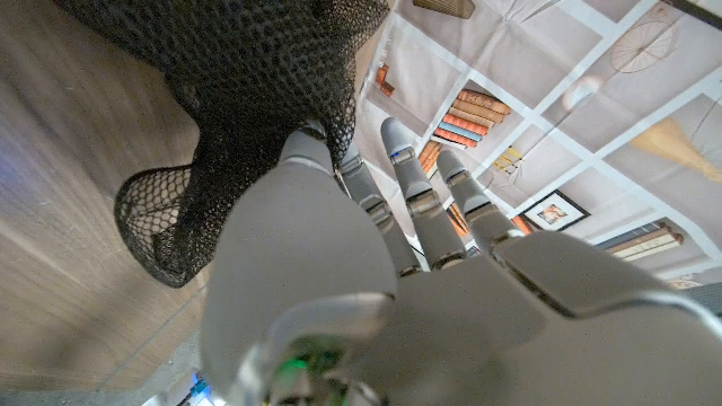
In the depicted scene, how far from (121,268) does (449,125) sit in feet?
2.142

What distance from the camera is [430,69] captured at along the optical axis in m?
0.557

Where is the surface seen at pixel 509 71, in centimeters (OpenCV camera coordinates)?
(29.8, -24.5, 48.6)

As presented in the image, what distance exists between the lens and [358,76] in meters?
0.604

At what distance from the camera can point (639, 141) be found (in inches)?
17.67

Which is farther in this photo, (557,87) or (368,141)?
(368,141)

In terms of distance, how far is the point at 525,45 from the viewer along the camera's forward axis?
45.1 centimetres

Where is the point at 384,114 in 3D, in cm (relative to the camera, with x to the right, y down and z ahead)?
(7.9, -23.9, 68.9)

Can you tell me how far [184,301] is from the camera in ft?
1.763

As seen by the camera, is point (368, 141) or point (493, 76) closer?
point (493, 76)

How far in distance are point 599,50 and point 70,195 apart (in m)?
0.699

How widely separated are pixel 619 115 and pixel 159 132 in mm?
686

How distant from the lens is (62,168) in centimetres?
19.1

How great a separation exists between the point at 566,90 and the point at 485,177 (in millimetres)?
231

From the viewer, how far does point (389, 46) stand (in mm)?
574

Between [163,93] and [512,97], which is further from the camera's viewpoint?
[512,97]

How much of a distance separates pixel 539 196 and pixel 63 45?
769mm

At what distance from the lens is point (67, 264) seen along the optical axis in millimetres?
245

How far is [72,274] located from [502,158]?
2.431ft

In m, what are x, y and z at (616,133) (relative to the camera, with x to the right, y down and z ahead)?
(0.477, -0.127, 0.459)

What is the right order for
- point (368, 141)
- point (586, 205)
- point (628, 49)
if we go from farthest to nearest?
point (368, 141), point (586, 205), point (628, 49)

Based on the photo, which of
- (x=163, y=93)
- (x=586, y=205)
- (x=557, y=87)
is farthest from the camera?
(x=586, y=205)

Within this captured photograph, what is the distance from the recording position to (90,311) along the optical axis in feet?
1.028
